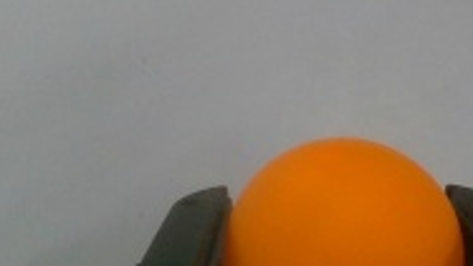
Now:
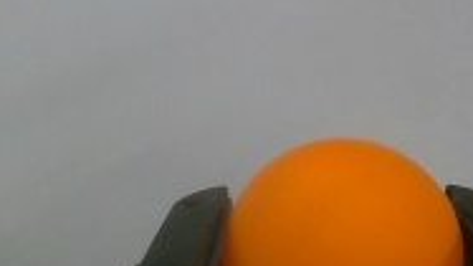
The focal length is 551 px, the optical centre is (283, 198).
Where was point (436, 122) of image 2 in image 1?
[330, 109]
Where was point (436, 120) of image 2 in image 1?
[329, 105]
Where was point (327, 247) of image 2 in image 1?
moved
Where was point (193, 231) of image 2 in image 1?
on the gripper
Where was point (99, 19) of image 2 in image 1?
out of view
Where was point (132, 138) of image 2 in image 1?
out of view
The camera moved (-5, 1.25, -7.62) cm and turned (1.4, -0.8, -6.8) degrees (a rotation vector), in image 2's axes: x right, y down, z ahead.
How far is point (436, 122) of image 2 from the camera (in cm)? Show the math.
In image 1: (330, 109)
Lens distortion: small
Corrected for the turn = (330, 109) rotated by (-1.4, 0.8, 6.8) degrees = (347, 129)
Shift in x = 347 - 436 = -89 px
Pixels from centre = 347 - 283 = 64 px
Depth = (focal length × move right - pixels from centre × move ahead) / shift = (551 × (-5) - 64 × (-7.62)) / (-89) = (-2755 - (-487.68)) / (-89) = -2267.32 / (-89) = 25.5 cm
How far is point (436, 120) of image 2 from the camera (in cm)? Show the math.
In image 1: (329, 105)
Lens distortion: small
Corrected for the turn = (329, 105) rotated by (-1.4, 0.8, 6.8) degrees = (346, 125)
Shift in x = 346 - 436 = -90 px
Pixels from centre = 346 - 283 = 63 px
Depth = (focal length × move right - pixels from centre × move ahead) / shift = (551 × (-5) - 63 × (-7.62)) / (-90) = (-2755 - (-480.06)) / (-90) = -2274.94 / (-90) = 25.3 cm
